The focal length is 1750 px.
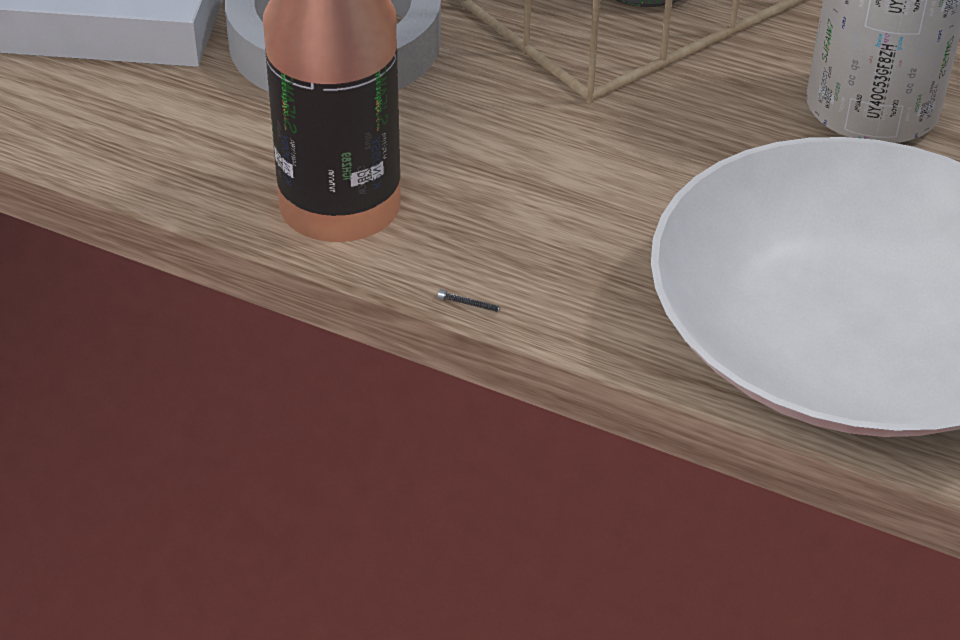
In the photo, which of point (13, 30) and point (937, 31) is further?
point (13, 30)

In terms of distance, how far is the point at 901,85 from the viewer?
778 millimetres

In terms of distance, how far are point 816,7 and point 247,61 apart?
0.29 m

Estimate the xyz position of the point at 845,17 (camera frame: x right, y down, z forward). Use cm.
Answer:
(16.0, -13.3, 76.8)

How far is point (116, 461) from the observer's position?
5.150 feet

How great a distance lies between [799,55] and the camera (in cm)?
86.0

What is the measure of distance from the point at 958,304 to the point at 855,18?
13.5 cm

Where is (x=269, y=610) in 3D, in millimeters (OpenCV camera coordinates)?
(-175, 241, 1454)

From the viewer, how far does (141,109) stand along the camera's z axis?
82.2 centimetres

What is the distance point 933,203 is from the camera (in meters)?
0.74

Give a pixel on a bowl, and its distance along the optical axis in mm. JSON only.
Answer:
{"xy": [823, 281], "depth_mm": 736}

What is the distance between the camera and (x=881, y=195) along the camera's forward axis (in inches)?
29.56

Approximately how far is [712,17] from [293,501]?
30.66 inches

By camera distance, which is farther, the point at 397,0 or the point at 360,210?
the point at 397,0

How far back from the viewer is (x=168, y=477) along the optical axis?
1.56 m

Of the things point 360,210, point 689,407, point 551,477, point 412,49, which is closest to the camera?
point 689,407

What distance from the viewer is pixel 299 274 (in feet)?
2.44

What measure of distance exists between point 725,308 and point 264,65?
255 millimetres
